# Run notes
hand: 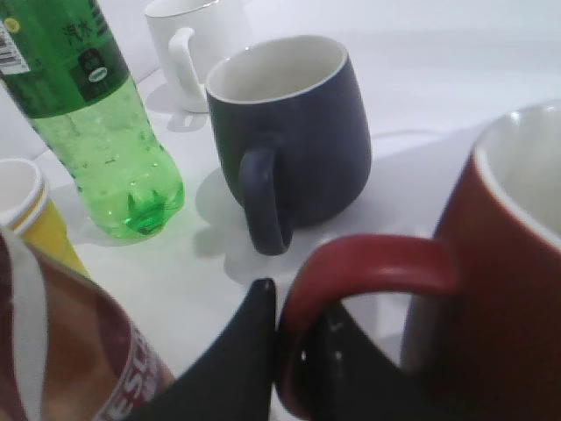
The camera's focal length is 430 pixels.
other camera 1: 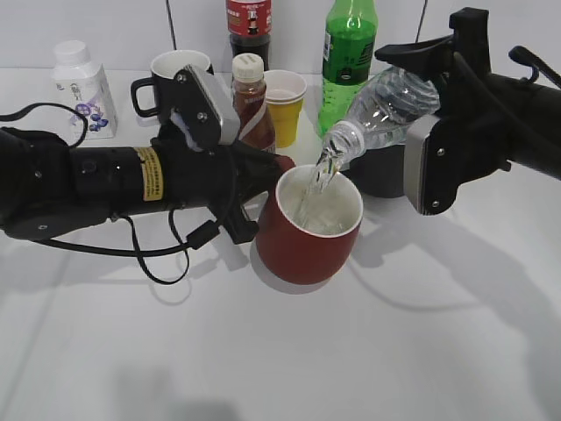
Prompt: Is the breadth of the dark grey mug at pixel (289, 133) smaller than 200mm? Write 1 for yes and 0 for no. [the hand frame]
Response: 1

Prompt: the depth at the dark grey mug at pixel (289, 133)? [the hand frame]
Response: 206mm.

